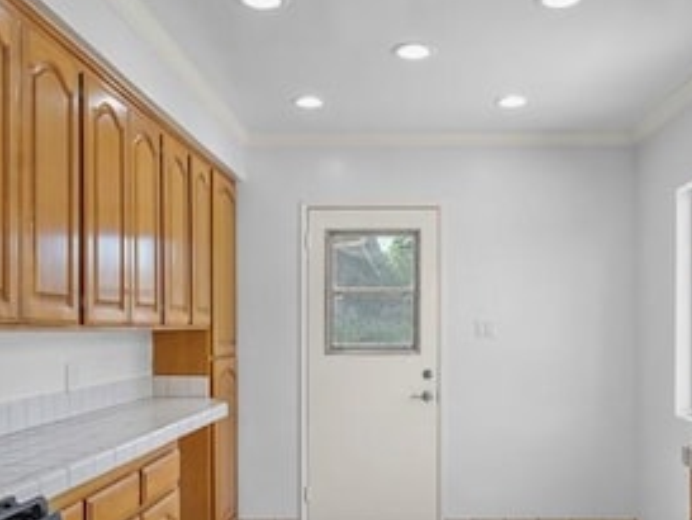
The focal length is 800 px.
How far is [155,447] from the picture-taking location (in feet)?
8.83

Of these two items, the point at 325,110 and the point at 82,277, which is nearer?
the point at 82,277

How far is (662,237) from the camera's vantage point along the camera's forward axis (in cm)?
434

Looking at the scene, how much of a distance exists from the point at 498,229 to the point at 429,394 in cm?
109

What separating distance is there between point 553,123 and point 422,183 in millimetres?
857

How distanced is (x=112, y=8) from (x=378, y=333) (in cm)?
260

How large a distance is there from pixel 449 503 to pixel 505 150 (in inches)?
86.1

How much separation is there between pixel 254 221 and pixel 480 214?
138cm

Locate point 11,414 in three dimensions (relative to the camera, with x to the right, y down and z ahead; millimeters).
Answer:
(-1138, 538, 2785)

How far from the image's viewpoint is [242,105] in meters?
4.38

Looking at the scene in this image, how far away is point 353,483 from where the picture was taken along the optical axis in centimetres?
483

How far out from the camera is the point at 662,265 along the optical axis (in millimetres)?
4328

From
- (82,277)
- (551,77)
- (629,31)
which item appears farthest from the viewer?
(551,77)

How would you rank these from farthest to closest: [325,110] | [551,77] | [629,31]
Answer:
[325,110]
[551,77]
[629,31]

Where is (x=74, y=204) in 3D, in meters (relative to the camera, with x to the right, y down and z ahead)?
(-0.86, -0.17, 2.66)

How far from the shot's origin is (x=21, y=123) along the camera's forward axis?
231cm

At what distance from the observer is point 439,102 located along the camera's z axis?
4241 millimetres

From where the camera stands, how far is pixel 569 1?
2.88 meters

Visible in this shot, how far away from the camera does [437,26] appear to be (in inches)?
125

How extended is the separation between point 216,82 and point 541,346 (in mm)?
2404

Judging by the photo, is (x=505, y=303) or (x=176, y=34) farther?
(x=505, y=303)

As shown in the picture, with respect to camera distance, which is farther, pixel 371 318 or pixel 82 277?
pixel 371 318

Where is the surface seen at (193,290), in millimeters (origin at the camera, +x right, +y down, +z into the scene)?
(-744, 163, 4039)
